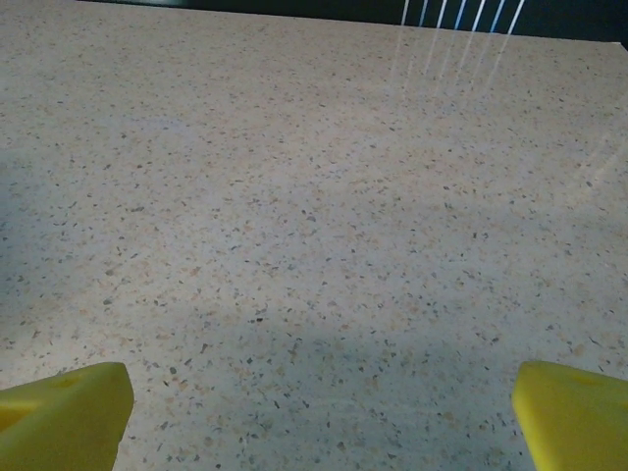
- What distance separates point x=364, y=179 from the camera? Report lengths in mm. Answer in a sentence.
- Point x=364, y=179 is at a depth of 246mm.
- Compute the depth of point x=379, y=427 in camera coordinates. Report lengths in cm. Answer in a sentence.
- Along the camera's viewing axis, point x=379, y=427 is 15.4cm out.
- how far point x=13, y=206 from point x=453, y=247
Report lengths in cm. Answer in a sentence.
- The segment joining point x=13, y=206 and point x=453, y=247 has a length of 25.4cm.
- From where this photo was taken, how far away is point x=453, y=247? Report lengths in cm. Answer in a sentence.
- The camera is separated from point x=453, y=247 by 21.4cm.
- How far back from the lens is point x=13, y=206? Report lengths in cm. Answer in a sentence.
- The camera is separated from point x=13, y=206 by 22.1cm.
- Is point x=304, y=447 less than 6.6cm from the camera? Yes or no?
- No.
